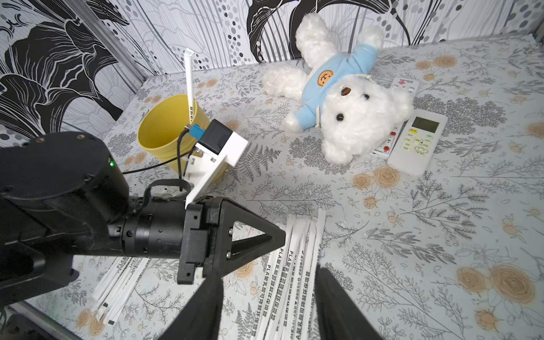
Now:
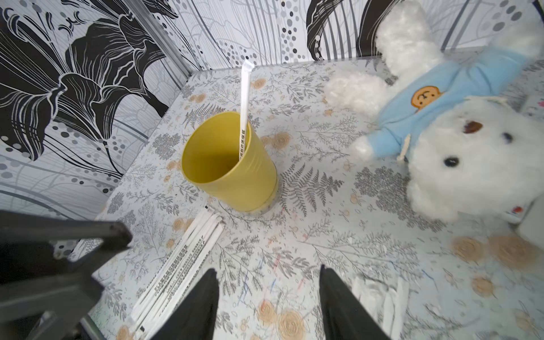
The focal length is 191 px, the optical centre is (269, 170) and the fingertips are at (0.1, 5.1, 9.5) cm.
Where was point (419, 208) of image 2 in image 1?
[329, 157]
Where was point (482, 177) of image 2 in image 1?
[356, 124]
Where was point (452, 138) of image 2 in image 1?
[336, 100]
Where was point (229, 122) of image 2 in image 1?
[180, 104]
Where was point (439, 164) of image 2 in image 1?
[334, 120]
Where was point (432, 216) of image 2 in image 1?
[338, 161]
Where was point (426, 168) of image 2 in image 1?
[328, 126]
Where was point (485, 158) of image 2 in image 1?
[355, 111]
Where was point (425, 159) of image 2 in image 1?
[327, 120]
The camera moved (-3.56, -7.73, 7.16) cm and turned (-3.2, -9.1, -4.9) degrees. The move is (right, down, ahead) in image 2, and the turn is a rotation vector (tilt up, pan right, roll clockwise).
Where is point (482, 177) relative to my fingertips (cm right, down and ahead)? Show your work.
In image 1: (356, 124)
Lens distortion: small
Corrected for the turn = (356, 124) rotated by (3.2, 9.1, 4.9) degrees = (402, 117)
Shift in x = 402 - 482 = -80 px
Pixels from centre = 402 - 269 = 133 px
Depth = (focal length × move right - pixels from centre × move ahead) / shift = (191 × (-3.56) - 133 × 7.16) / (-80) = (-679.96 - 952.28) / (-80) = -1632.24 / (-80) = 20.4 cm
Right of the camera ≈ 22.9 cm
Down from the camera ≈ 0.8 cm
Offset = (right, down, depth) - fingertips = (22.9, 0.8, 20.4) - (0.1, 5.1, 9.5) = (22.8, -4.3, 10.9) cm
Would closing now pinch that exact spot? no
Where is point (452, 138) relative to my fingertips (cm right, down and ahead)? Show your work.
In image 1: (336, 100)
Lens distortion: small
Corrected for the turn = (336, 100) rotated by (3.2, 9.1, 4.9) degrees = (381, 90)
Shift in x = 381 - 452 = -71 px
Pixels from centre = 381 - 269 = 112 px
Depth = (focal length × move right - pixels from centre × move ahead) / shift = (191 × (-3.56) - 112 × 7.16) / (-71) = (-679.96 - 801.92) / (-71) = -1481.88 / (-71) = 20.9 cm
Right of the camera ≈ 20.1 cm
Down from the camera ≈ -3.2 cm
Offset = (right, down, depth) - fingertips = (20.1, -3.2, 20.9) - (0.1, 5.1, 9.5) = (20.0, -8.3, 11.4) cm
Would closing now pinch that exact spot? no
